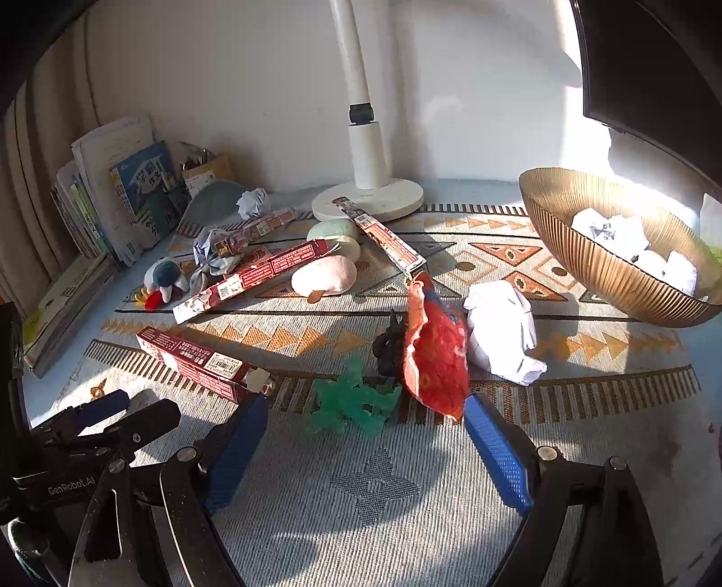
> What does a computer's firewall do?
It filters network traffic to help block unwanted connections.
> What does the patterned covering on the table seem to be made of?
It seems to be made of woven fabric.
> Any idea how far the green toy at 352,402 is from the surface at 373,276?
~0.133m
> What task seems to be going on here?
Clearing up a cluttered table
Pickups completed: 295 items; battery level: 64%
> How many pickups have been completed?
295 items
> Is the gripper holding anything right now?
No, its jaws are open and it doesn't seem to be holding anything.
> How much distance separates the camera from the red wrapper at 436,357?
~0.140m
